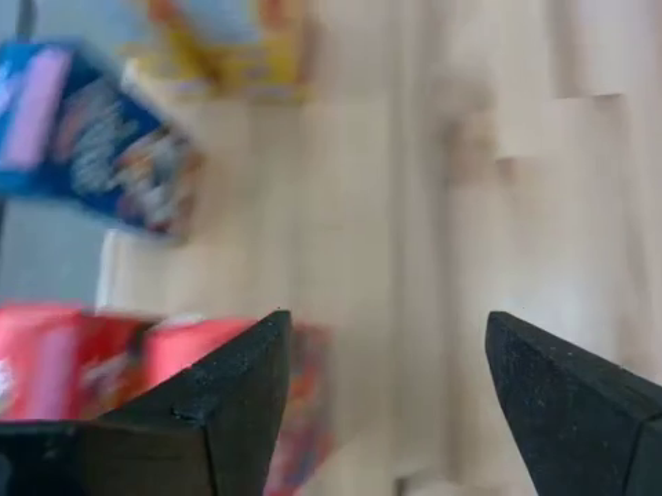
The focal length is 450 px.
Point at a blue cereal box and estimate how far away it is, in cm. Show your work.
Position in the image: (72, 145)
Edge pixels: (73, 201), (105, 72)
Apparent span = sqrt((105 - 73)^2 + (201 - 72)^2) = 133 px
Actual span ≈ 6.6 cm
Distance from the camera = focal length * actual span / apparent span = 450 * 6.6 / 133 = 22.3 cm
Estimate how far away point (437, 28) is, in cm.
35.1
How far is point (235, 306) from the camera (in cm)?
28.8
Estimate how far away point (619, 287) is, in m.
0.292
